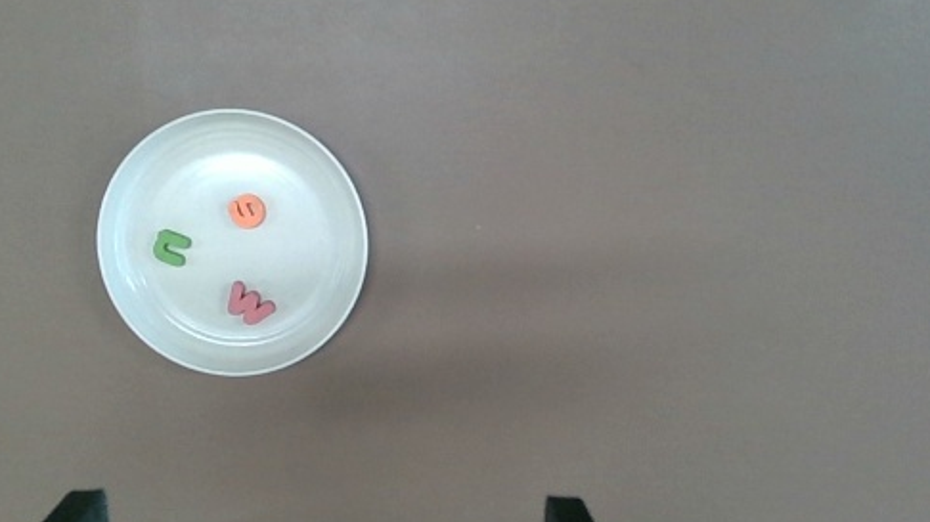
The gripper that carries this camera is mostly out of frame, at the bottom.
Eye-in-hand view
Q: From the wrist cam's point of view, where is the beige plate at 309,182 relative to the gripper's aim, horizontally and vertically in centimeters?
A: Move 4.0 cm to the left and 5.8 cm up.
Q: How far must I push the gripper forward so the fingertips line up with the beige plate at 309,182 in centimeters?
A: The beige plate at 309,182: 39.8 cm.
